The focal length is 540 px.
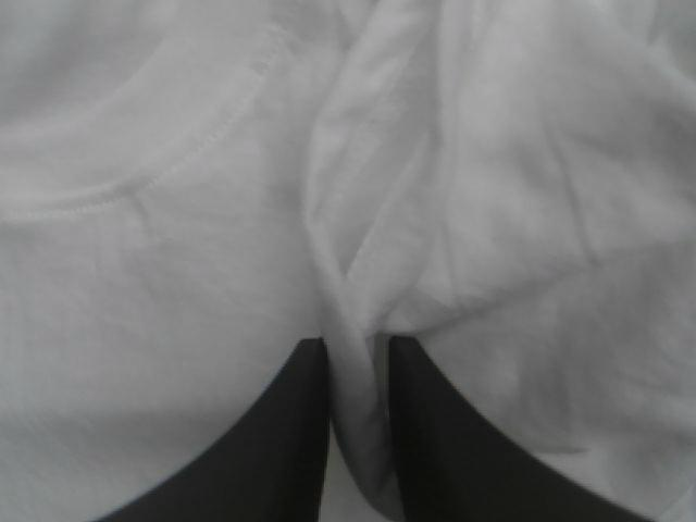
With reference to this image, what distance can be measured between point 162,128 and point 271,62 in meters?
0.034

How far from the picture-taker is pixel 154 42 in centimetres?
14.0

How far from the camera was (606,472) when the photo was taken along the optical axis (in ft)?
0.397

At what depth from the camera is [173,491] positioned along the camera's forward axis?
0.066 metres

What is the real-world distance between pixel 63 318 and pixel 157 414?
3.9cm

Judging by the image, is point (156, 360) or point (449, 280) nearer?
point (449, 280)

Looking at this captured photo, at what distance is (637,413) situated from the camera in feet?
0.380

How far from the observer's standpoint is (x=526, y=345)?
0.405ft

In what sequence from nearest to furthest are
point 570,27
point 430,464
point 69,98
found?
point 430,464, point 570,27, point 69,98

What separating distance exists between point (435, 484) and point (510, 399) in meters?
0.063

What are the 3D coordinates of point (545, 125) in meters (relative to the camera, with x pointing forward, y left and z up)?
(0.118, -0.043, 0.024)

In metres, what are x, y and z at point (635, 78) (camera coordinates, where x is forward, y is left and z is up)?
(0.112, -0.059, 0.032)

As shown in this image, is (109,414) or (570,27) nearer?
(570,27)

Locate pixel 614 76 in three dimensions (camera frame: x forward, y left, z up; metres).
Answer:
(0.113, -0.056, 0.033)

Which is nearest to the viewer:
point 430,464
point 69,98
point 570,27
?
point 430,464

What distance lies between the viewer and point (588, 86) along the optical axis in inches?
4.53

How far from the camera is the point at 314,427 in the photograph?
96mm

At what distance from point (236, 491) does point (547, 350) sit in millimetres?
82

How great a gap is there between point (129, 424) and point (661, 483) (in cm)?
13.8

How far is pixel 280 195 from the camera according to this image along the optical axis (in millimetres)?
137

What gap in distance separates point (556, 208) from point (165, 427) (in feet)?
0.399

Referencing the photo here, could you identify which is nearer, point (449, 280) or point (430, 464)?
point (430, 464)

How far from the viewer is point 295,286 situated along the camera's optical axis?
13.9 centimetres
